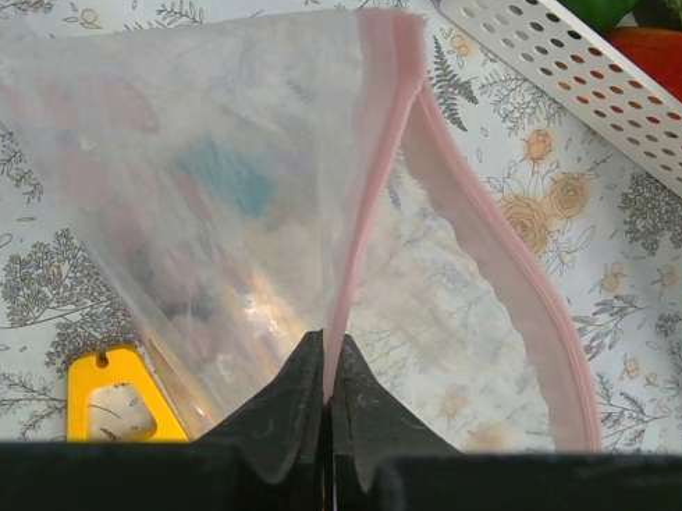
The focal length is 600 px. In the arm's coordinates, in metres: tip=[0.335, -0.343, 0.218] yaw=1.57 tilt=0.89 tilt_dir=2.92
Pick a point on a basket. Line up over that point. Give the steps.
Basket: pixel (635, 110)
Spot straight below the gripper: (248, 300)
Gap right in the picture ≈ 0.218 m
Gap up in the picture ≈ 0.108 m
Picture right, in the arm's axes = (cos(yaw), sin(yaw)) = (cos(1.57), sin(1.57)) = (0.001, 1.000)
Picture up, in the arm's axes = (-sin(yaw), cos(yaw)) = (-1.000, 0.001)
Move = gap right × picture right + gap up × picture up = 0.218 × (0.001, 1.000) + 0.108 × (-1.000, 0.001) = (-0.108, 0.218) m
New position = tip + move = (0.335, -0.343) + (-0.108, 0.218) = (0.227, -0.125) m
Distance to move = √((-0.108)² + 0.218²) = 0.243 m
Lined up before moving (within 0.02 m)? 0.243 ≥ 0.02, so no
